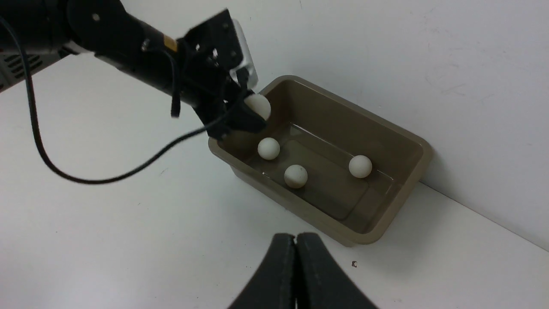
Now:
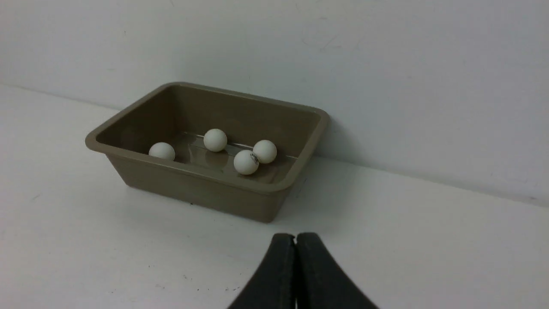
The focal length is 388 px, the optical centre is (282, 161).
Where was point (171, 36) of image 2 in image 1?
[294, 36]
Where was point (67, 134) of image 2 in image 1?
hidden
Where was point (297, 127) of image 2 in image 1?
[399, 151]
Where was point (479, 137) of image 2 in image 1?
out of view
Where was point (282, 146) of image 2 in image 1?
[377, 160]
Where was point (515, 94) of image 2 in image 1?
out of view
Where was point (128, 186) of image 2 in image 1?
[236, 176]
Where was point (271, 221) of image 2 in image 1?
[352, 246]
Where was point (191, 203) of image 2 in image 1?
[286, 208]
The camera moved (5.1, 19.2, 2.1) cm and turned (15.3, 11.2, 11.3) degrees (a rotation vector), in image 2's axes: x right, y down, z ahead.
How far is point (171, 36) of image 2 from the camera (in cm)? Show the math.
In image 1: (294, 36)
Lens distortion: small
Corrected for the turn = (294, 36) rotated by (-15.3, -11.2, -11.3) degrees = (205, 150)
Disparity in y = 150 - 36 = 114 px
Pixels from centre = 150 - 161 = -11 px
Depth = (focal length · move down - pixels from centre · move ahead) / disparity = (388 · 19.2 - (-11) · 2.1) / 114 = (7449.6 - (-23.1)) / 114 = 7472.7 / 114 = 65.5 cm
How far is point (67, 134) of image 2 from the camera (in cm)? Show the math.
In image 1: hidden, so can't triangulate
Depth ≈ 72.1 cm
